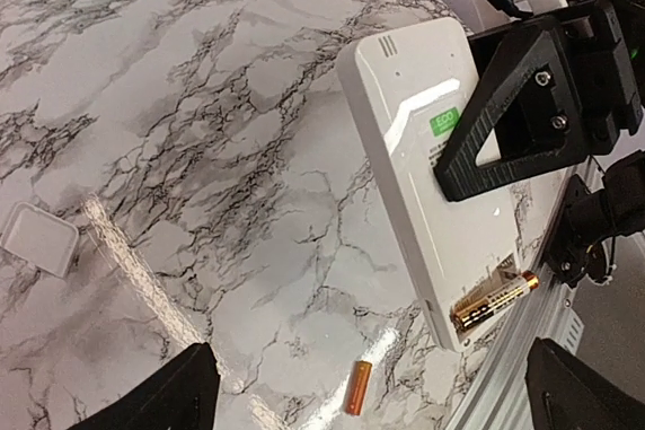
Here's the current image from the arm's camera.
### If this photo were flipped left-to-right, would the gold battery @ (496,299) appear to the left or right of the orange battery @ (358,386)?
left

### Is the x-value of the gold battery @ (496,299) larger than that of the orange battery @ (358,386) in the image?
yes

